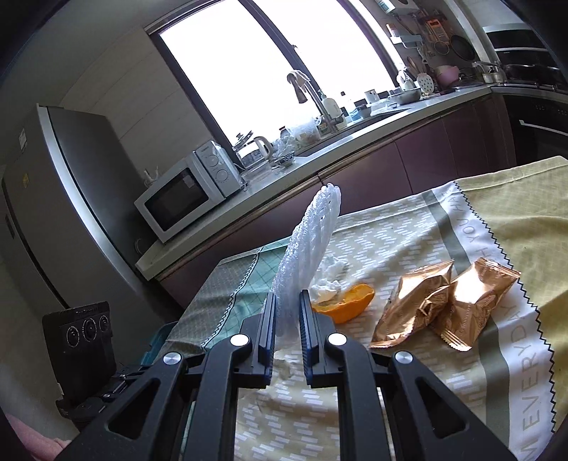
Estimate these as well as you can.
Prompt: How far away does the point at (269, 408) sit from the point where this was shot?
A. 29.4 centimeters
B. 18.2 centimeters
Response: B

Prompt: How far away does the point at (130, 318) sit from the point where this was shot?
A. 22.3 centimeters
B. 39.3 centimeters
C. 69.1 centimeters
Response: C

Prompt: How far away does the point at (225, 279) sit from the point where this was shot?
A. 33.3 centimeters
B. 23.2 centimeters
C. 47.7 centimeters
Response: C

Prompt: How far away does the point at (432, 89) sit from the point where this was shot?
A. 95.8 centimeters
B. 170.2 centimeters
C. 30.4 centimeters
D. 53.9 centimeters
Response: A

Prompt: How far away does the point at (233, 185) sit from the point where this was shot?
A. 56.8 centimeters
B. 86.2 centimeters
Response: B

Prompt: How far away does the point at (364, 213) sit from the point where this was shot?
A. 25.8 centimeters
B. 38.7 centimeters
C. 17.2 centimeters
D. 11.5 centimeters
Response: B

